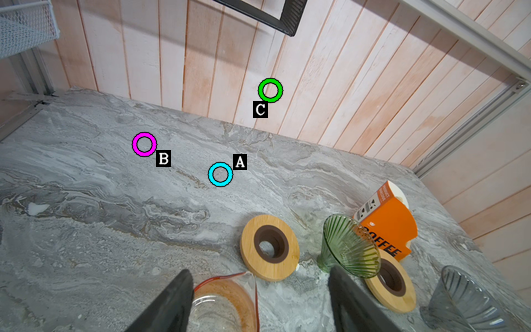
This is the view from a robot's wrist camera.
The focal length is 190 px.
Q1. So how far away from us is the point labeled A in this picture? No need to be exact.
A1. approx. 40 centimeters

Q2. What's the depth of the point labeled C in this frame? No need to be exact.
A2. approx. 49 centimeters

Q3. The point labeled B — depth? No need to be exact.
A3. approx. 38 centimeters

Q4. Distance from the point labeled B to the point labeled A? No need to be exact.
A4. approx. 16 centimeters

